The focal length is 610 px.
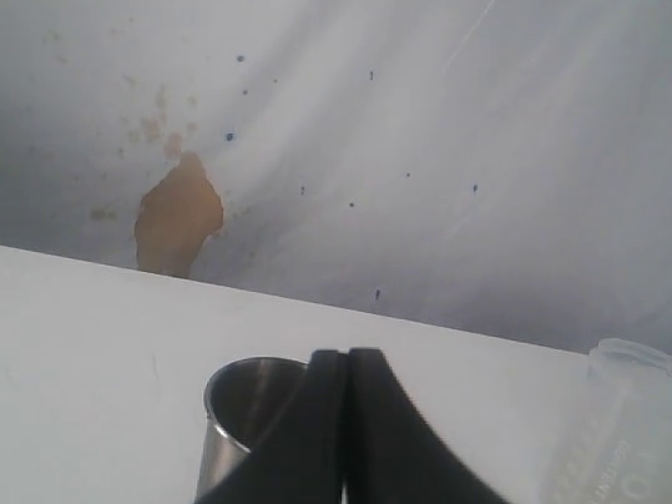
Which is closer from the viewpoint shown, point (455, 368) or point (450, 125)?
point (455, 368)

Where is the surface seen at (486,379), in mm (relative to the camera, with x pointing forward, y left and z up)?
(702, -170, -143)

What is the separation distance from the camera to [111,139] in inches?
29.71

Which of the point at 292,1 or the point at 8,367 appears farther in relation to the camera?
the point at 292,1

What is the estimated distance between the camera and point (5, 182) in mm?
756

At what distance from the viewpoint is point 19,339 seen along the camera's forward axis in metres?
0.505

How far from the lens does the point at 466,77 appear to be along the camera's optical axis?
0.768 meters

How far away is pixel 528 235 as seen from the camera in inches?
33.64

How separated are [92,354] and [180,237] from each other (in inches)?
12.24

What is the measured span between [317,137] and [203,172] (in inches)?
5.99

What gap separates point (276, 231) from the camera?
0.821 meters

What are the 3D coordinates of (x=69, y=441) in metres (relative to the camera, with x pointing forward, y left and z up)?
(0.418, 0.177, -0.125)

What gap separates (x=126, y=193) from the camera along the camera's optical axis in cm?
78.1

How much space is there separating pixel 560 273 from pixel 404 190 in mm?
263

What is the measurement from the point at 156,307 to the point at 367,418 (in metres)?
0.568

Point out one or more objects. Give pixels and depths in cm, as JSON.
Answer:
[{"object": "steel tumbler", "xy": [241, 416], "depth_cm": 34.4}]

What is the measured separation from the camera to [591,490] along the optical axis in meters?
0.461
